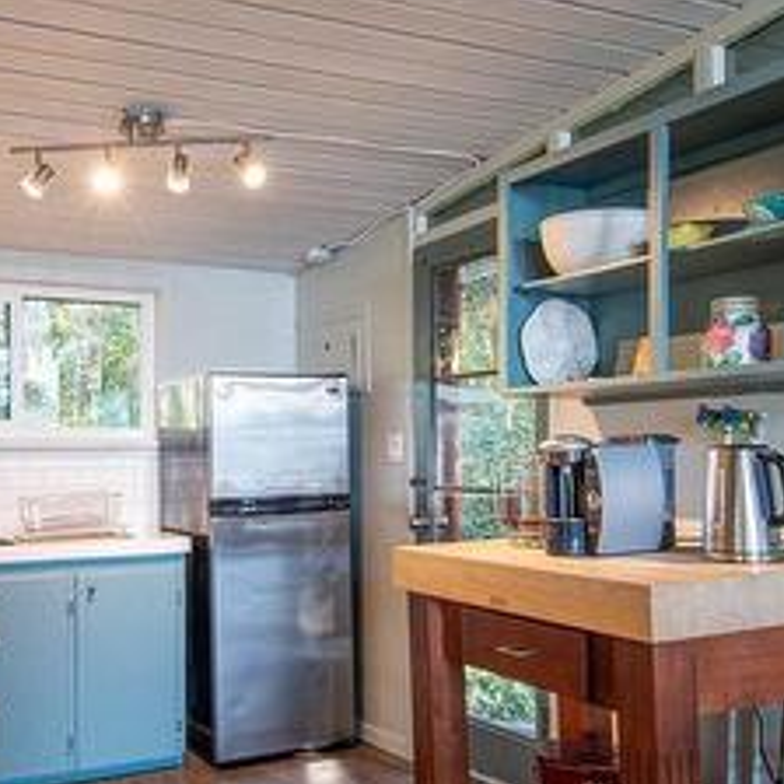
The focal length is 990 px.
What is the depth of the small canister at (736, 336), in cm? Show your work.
Opposite edges: (736, 295), (736, 367)
Actual size ≈ 15.6 cm
Size in pixels = 367 − 295 = 72 px
Distance = focal length × actual size / size in pixels = 990 × 15.6 / 72 = 214.5 cm
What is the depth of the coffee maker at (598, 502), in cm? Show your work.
Opposite edges: (539, 495), (676, 495)
Actual size ≈ 31.3 cm
Size in pixels = 676 − 539 = 137 px
Distance = focal length × actual size / size in pixels = 990 × 31.3 / 137 = 226.2 cm
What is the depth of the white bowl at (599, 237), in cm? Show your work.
Opposite edges: (540, 248), (647, 226)
Actual size ≈ 27.2 cm
Size in pixels = √((647 − 540)² + (248 − 226)²) = 109 px
Distance = focal length × actual size / size in pixels = 990 × 27.2 / 109 = 247.0 cm
